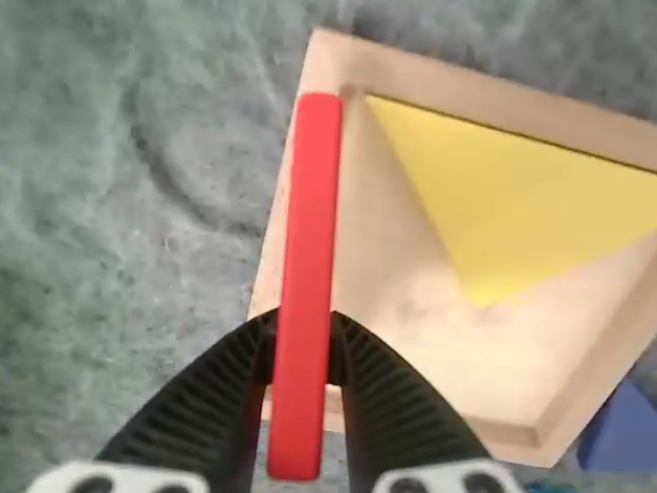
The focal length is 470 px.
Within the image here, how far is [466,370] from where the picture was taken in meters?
0.162

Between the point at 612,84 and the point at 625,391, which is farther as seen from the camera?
the point at 625,391

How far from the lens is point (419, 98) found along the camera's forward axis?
111mm

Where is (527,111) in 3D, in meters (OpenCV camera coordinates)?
(0.047, -0.032, 0.112)

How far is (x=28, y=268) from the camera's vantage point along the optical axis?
0.481 ft

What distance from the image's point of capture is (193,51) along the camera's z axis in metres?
0.114

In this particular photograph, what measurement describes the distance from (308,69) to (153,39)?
3.9 centimetres

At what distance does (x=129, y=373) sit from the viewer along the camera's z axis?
16.8cm

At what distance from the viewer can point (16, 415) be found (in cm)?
18.1

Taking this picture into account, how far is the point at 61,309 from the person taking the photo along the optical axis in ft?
0.506

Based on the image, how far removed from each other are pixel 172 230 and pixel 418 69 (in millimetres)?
81

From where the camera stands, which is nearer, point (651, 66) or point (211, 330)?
point (651, 66)

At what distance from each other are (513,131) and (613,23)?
32 millimetres

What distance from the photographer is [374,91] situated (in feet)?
0.360

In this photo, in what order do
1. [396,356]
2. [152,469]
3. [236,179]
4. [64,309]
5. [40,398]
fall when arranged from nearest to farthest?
1. [152,469]
2. [396,356]
3. [236,179]
4. [64,309]
5. [40,398]

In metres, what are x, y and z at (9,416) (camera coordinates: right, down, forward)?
(-0.122, 0.065, 0.182)

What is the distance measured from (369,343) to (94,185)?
87 mm

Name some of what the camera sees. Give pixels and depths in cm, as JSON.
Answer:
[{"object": "yellow triangle", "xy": [506, 207], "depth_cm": 12.2}, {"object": "square wooden tray", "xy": [485, 97], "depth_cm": 11.1}]
